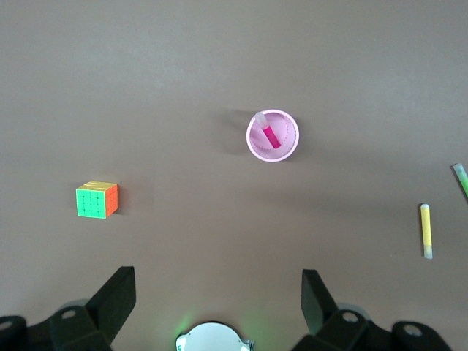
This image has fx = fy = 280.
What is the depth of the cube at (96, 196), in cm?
59.9
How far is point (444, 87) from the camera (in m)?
0.546
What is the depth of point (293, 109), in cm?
56.8
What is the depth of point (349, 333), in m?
0.096
